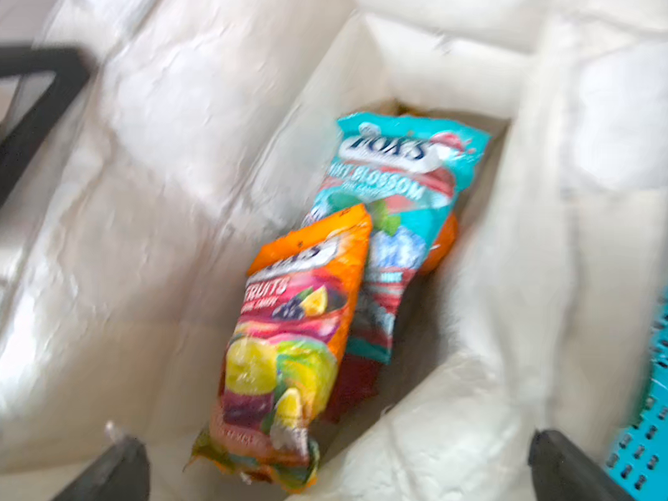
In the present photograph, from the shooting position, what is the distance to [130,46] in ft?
0.65

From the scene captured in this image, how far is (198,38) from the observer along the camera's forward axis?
0.21 m

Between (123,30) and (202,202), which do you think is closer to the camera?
(123,30)

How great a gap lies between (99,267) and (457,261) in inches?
8.48

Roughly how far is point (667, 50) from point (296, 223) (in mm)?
280

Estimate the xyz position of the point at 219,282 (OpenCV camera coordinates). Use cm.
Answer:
(-8.8, 2.2, 32.5)

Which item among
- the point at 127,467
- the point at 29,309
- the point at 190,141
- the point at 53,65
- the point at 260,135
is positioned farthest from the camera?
the point at 260,135

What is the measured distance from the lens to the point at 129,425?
29.0cm

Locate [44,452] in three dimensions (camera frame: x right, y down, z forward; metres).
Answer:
(-0.162, 0.105, 0.244)

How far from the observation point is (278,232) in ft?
1.13

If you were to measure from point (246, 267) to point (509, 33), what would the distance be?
9.33 inches

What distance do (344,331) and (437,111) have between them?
0.636 ft

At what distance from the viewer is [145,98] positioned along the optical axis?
8.67 inches

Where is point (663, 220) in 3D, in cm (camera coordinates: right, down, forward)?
(7.6, -0.7, 9.4)

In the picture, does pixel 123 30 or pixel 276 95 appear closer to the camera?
pixel 123 30

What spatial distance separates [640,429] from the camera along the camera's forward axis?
29.6cm

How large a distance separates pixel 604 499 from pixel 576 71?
0.329 feet

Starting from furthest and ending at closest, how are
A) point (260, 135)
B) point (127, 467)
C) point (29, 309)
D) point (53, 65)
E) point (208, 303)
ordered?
point (208, 303) → point (260, 135) → point (29, 309) → point (53, 65) → point (127, 467)

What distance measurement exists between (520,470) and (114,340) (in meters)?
0.23

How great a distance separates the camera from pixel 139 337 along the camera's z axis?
276 millimetres

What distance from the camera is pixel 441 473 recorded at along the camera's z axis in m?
0.15

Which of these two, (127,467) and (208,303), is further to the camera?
(208,303)

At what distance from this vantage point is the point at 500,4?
195 millimetres
